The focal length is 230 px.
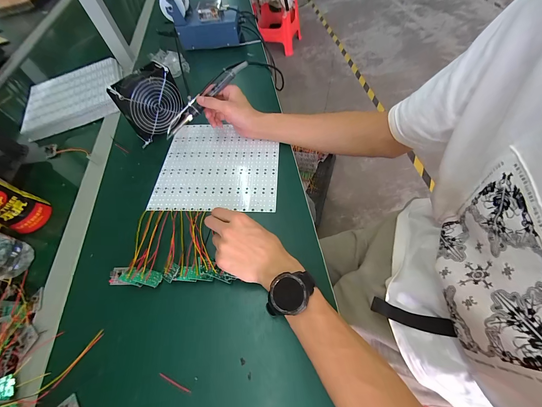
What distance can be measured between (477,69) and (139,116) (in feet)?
1.798

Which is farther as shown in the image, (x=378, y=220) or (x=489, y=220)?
(x=378, y=220)

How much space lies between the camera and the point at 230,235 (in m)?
0.310

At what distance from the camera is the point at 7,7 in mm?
1077

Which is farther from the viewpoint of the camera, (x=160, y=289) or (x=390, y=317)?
(x=390, y=317)

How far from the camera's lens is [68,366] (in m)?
0.302

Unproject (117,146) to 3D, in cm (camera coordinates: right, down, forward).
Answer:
(-34.5, -12.8, 52.3)

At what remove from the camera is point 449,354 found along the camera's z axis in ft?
1.144

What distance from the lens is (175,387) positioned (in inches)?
11.32

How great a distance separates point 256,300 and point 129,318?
184 mm

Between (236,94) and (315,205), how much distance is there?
34.45 inches

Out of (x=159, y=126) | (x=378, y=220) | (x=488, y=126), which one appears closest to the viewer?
(x=488, y=126)

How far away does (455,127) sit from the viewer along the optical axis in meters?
0.307

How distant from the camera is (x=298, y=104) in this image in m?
1.731

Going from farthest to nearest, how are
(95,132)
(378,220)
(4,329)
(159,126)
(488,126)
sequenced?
(378,220)
(95,132)
(159,126)
(4,329)
(488,126)

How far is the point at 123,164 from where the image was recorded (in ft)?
1.625

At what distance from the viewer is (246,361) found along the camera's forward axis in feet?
0.977

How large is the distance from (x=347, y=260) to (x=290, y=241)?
21.2 cm

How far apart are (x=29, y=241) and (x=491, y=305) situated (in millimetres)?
711

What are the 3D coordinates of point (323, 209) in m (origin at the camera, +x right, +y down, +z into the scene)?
(0.274, 0.031, 1.220)

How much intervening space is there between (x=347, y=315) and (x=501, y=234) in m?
0.267

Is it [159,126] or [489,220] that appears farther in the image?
[159,126]

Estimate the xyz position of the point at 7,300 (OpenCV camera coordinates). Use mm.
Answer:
(-407, 149, 359)
